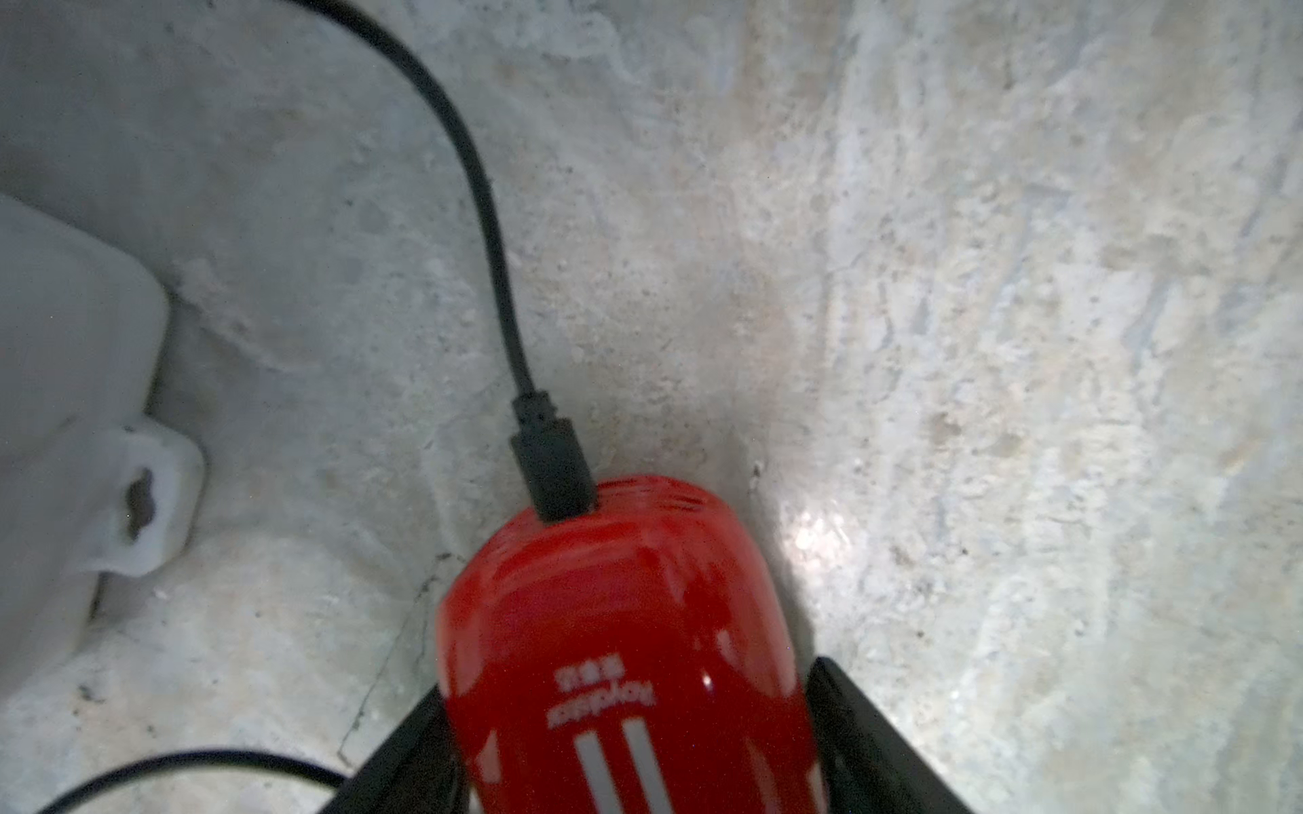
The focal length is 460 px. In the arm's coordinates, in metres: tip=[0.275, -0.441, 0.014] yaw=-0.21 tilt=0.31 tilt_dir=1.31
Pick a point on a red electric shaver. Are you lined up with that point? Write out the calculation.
Red electric shaver: pixel (619, 635)
Spot straight below the gripper: (643, 660)
Error right in the image ≈ -0.004 m
Error up in the image ≈ 0.027 m
Image right, in the arm's axes = (cos(yaw), sin(yaw)) = (cos(-0.21), sin(-0.21)) = (0.978, -0.208)
Image up, in the arm's axes = (-sin(yaw), cos(yaw)) = (0.208, 0.978)
Move = error right × image right + error up × image up = -0.004 × (0.978, -0.208) + 0.027 × (0.208, 0.978) = (0.002, 0.027) m
New position = tip + move = (0.275, -0.441) + (0.002, 0.027) = (0.277, -0.414) m
Distance to move = √(0.002² + 0.027²) = 0.027 m
Lined up (within 0.02 m)? 0.027 ≥ 0.02, so no
